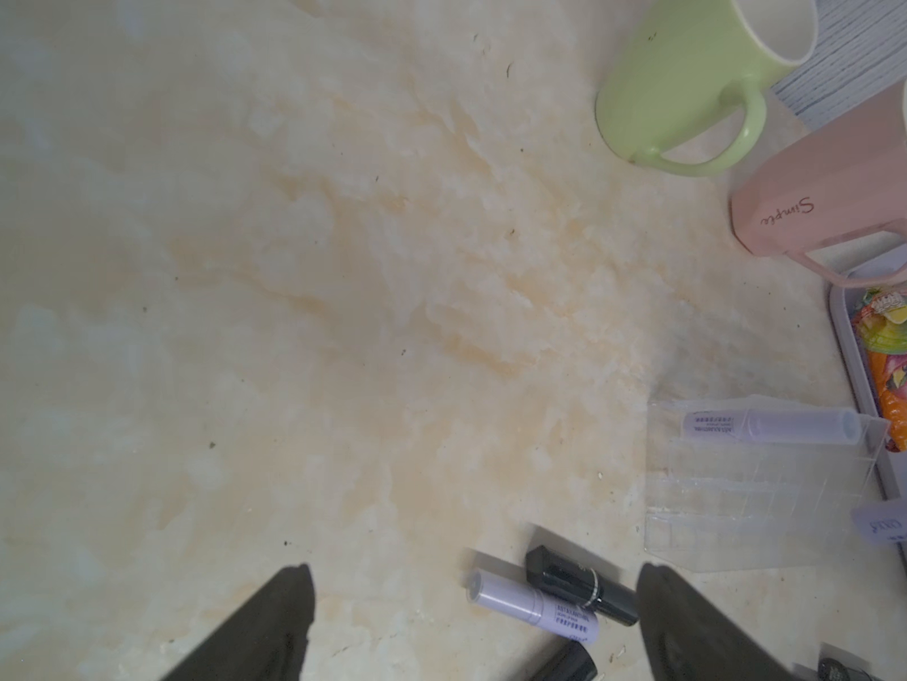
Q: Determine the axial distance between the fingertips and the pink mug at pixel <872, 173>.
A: about 19.2cm
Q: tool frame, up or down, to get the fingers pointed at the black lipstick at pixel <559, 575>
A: down
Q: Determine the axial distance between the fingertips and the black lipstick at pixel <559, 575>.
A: about 7.6cm
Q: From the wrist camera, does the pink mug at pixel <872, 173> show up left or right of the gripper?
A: right
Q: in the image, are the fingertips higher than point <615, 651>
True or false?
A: true
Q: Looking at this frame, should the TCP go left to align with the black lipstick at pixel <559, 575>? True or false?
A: false
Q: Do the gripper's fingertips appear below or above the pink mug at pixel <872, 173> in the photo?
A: below
